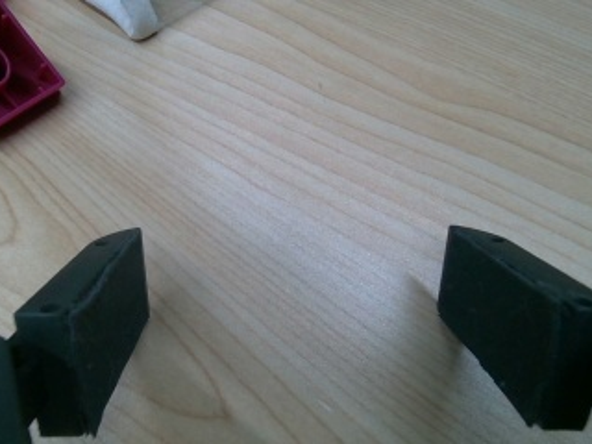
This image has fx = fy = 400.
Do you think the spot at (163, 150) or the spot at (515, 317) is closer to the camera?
spot at (515, 317)
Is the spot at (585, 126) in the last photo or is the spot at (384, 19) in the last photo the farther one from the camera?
spot at (384, 19) in the last photo
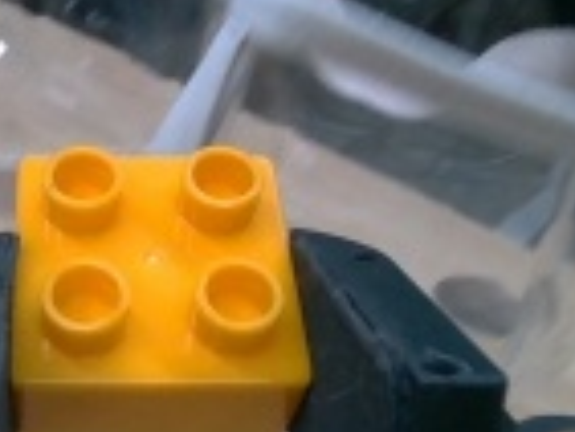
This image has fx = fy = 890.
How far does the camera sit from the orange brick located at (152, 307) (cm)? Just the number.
9.8
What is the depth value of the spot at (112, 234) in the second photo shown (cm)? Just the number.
10.9
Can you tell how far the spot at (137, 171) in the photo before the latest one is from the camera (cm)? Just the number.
12.0
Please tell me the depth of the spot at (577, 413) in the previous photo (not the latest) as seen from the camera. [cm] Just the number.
6.6
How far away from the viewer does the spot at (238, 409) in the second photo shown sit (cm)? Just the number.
9.7
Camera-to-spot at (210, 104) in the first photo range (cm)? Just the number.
13.6
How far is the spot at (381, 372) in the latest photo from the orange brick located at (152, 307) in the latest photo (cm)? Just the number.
3.0
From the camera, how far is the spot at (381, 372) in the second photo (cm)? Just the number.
7.9
